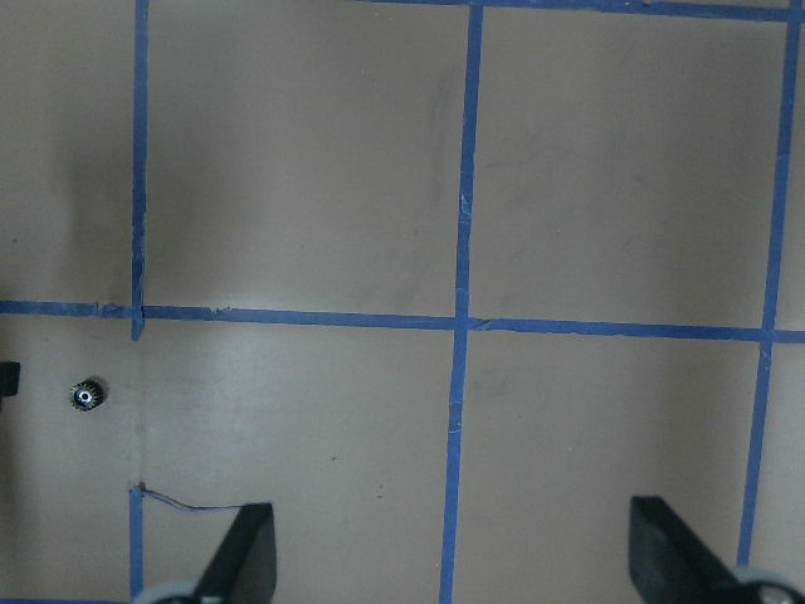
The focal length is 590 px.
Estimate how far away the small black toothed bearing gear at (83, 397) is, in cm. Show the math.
Physical span ≈ 2.5 cm
Edges: (72, 403), (101, 388)
Apparent span = sqrt((101 - 72)^2 + (403 - 388)^2) = 33 px
Distance = focal length * physical span / apparent span = 590 * 2.5 / 33 = 44.7 cm
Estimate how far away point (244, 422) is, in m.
0.453
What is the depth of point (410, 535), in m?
0.464
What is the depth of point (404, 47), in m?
0.428
